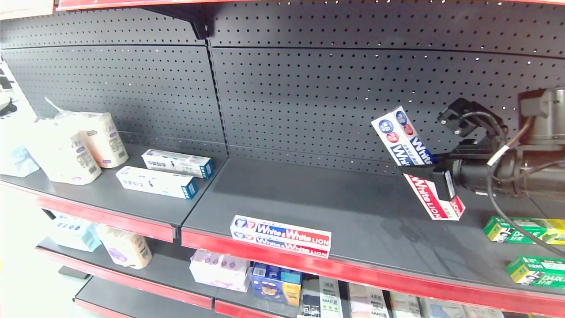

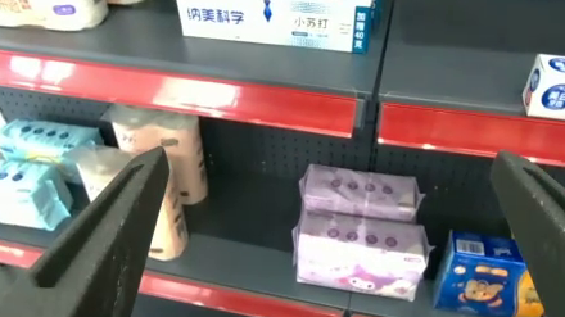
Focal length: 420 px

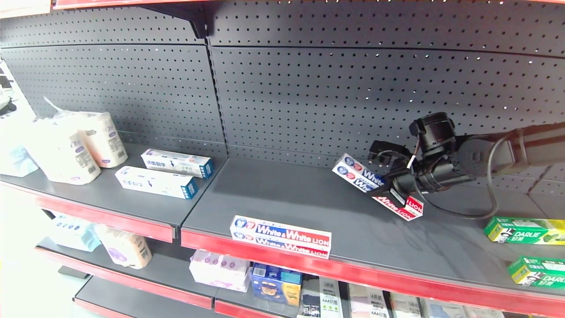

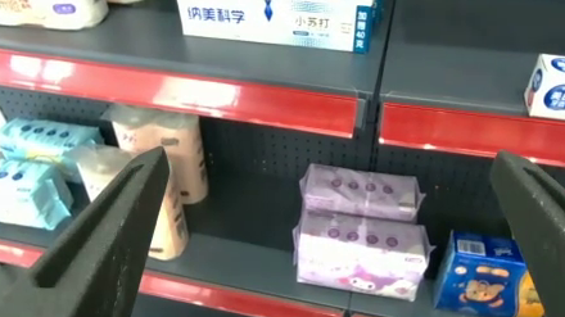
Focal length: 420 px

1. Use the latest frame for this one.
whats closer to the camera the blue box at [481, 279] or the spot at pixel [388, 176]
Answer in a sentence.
It looks like the blue box at [481, 279] is nearer.
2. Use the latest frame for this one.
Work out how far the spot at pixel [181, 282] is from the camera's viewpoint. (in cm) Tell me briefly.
71.6 cm from the camera.
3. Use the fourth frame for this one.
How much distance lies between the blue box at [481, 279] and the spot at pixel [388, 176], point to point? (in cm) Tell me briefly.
Approximately 24.2 cm.
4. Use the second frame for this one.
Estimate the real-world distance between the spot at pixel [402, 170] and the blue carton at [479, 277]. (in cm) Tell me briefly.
Roughly 28.9 cm.
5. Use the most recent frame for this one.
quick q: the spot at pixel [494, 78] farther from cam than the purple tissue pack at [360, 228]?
Nope
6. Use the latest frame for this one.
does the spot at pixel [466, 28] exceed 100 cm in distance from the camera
Nope
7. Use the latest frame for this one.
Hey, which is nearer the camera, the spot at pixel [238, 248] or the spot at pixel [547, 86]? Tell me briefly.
The spot at pixel [547, 86].
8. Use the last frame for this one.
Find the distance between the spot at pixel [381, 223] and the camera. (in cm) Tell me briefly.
Maybe 68.2 cm.
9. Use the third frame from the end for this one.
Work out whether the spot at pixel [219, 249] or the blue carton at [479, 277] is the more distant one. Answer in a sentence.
That would be the spot at pixel [219, 249].
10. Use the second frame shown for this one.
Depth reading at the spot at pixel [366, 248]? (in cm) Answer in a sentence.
Its depth is about 64.1 cm.
